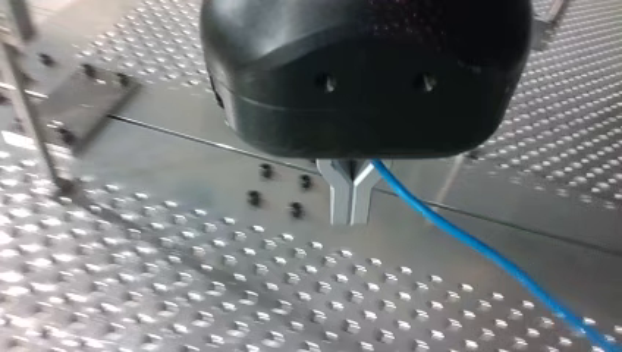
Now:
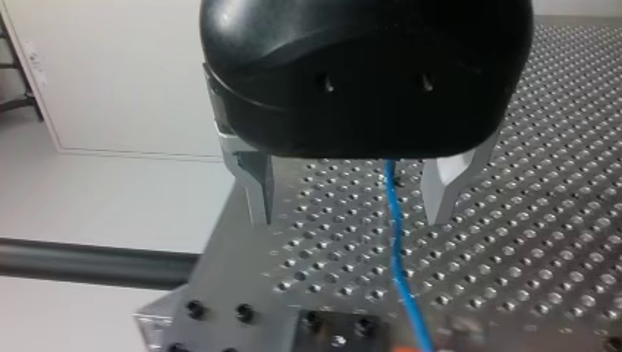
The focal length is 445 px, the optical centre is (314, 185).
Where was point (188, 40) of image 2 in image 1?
out of view
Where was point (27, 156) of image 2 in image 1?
out of view
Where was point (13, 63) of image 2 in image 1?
out of view
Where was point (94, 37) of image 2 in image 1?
out of view
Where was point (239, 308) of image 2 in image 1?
[43, 55]
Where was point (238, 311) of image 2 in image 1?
[41, 56]
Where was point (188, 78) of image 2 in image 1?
out of view
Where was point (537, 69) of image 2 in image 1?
out of view
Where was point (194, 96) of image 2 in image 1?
out of view
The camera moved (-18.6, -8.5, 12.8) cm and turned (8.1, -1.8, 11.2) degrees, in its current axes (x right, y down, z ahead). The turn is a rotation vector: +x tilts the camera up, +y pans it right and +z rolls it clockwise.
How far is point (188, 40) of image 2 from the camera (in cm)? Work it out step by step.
Same point in image 1: out of view, so can't triangulate
Estimated depth ≈ 138.2 cm
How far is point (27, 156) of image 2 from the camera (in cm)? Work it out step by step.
Same point in image 1: out of view, so can't triangulate
Estimated depth ≈ 171.2 cm
